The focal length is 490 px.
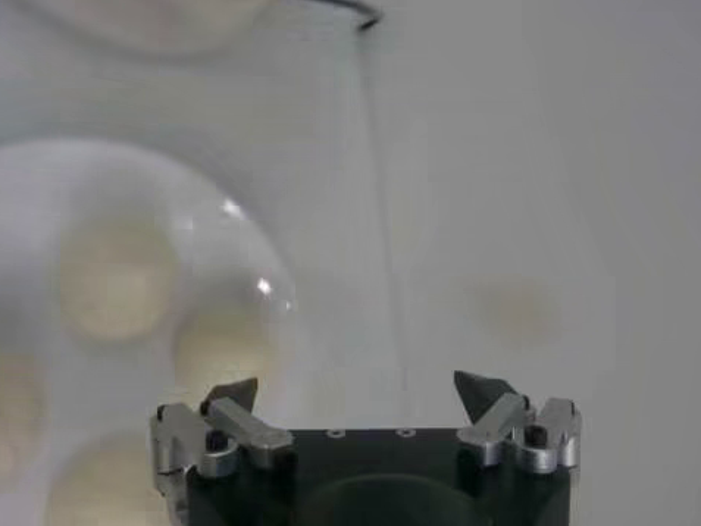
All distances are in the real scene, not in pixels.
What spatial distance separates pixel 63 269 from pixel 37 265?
0.050 feet

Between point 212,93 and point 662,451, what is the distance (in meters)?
0.47

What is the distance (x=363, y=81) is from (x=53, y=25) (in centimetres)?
33.2

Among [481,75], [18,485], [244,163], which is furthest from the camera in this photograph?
[481,75]

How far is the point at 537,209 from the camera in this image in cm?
45.1

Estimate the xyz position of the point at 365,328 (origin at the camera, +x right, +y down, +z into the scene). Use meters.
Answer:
(0.015, 0.069, 0.509)

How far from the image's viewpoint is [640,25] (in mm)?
402

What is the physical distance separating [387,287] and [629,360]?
0.802 feet

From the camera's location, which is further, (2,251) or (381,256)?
(381,256)

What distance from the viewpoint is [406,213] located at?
55.2 cm

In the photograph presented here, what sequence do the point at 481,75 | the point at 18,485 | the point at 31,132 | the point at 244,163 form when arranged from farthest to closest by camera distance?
the point at 481,75, the point at 244,163, the point at 31,132, the point at 18,485

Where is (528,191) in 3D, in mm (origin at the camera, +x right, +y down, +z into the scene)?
(165, -66, 456)

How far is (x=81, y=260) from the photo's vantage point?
313 mm

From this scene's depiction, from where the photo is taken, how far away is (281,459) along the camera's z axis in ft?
0.49

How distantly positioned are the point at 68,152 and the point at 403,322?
0.37 meters

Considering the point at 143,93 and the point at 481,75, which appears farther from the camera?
the point at 481,75

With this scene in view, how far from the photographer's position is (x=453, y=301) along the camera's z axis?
0.51 meters

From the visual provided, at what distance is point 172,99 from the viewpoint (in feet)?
1.27

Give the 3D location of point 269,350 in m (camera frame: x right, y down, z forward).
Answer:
(-0.069, 0.074, 0.406)

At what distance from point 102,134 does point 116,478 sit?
236mm

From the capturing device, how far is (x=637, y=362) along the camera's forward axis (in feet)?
1.29

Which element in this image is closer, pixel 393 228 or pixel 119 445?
pixel 119 445

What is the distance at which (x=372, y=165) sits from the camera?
55.9 cm
